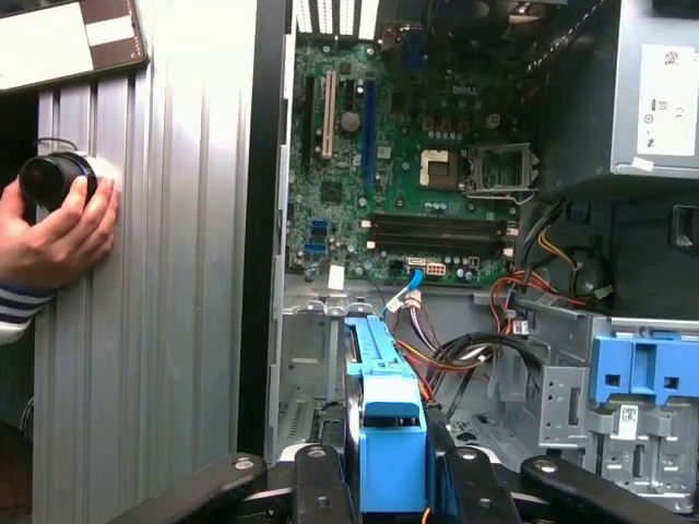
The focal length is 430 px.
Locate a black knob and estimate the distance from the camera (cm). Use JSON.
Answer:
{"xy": [52, 180], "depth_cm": 41.2}

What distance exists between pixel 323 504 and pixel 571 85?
0.403m

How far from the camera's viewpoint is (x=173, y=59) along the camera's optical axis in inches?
18.00

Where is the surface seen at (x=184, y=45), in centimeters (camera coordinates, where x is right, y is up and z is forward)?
(-17.7, 23.7, 45.7)

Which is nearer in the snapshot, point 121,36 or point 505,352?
point 505,352

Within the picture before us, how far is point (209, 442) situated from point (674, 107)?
1.714ft

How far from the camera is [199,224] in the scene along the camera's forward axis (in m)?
0.464

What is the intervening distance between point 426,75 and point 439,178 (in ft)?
0.352

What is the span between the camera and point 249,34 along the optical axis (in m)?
0.458

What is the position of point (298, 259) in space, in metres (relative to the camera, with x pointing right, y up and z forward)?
(-0.052, 0.008, 0.446)

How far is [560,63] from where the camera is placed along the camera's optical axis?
15.38 inches

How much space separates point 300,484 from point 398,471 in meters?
0.046

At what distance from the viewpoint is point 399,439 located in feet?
0.433

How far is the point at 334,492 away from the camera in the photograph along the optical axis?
0.303 feet

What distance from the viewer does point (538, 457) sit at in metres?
0.106

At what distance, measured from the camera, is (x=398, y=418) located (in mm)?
137

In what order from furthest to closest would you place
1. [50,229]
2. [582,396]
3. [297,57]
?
[297,57], [50,229], [582,396]

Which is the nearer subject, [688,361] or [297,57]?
[688,361]
